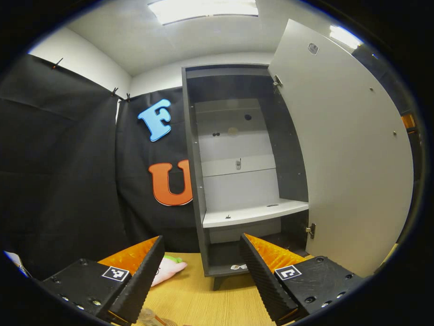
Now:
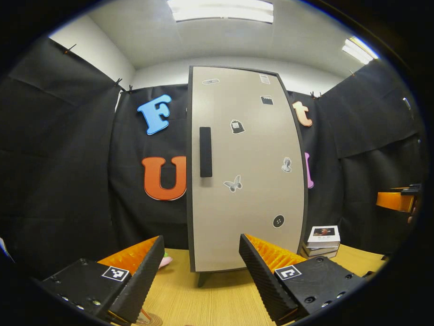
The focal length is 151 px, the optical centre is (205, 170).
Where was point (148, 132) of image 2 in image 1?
[152, 139]
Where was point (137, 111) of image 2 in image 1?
[137, 119]
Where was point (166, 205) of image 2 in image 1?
[177, 210]
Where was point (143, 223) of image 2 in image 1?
[156, 230]
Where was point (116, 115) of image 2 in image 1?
[117, 125]
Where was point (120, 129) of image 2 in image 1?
[123, 138]
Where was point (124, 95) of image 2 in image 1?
[123, 104]
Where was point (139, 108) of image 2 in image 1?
[139, 116]
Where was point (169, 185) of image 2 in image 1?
[178, 190]
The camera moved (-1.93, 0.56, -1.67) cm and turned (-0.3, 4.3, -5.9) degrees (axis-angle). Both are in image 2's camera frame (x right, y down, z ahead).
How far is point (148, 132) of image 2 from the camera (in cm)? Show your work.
Same point in image 1: (152, 139)
Lens distortion: too large to triangulate
Estimated depth ≈ 88.8 cm
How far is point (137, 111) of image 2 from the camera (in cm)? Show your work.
Same point in image 1: (137, 119)
Lens distortion: too large to triangulate
Estimated depth ≈ 90.2 cm
